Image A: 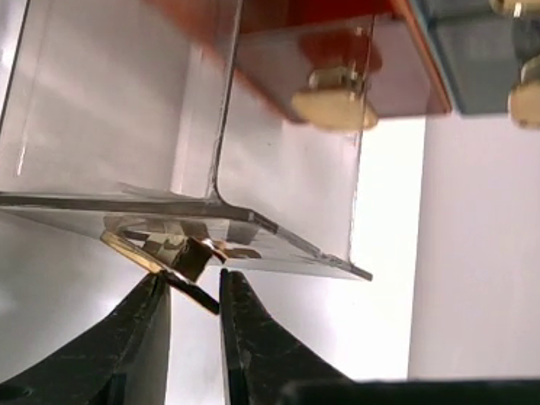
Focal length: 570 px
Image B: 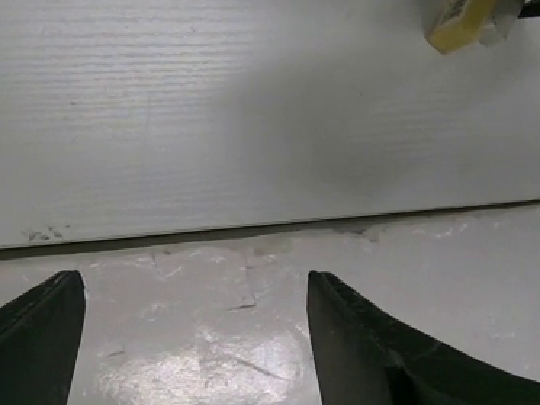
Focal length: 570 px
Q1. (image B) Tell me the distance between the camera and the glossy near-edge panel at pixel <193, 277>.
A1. The range from the camera to the glossy near-edge panel at pixel <193, 277> is 231 mm.

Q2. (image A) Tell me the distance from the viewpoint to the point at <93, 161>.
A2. The point at <93, 161> has a depth from the camera of 157 mm.

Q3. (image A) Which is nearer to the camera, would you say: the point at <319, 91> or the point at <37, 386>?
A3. Of the point at <319, 91> and the point at <37, 386>, nearest the camera position is the point at <37, 386>.

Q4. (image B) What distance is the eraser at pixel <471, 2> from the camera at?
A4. The picture puts the eraser at pixel <471, 2> at a depth of 278 mm.

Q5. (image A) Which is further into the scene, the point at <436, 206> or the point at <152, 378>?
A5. Comparing the point at <436, 206> with the point at <152, 378>, the object at greater depth is the point at <436, 206>.

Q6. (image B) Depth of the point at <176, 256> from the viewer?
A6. The picture puts the point at <176, 256> at a depth of 228 mm.

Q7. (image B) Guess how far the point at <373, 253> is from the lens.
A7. From the lens, the point at <373, 253> is about 269 mm away.

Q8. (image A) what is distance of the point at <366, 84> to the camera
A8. Relative to the camera, the point at <366, 84> sits at a depth of 221 mm.

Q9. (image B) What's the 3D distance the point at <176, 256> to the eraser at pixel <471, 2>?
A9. The 3D distance between the point at <176, 256> and the eraser at pixel <471, 2> comes to 182 mm.

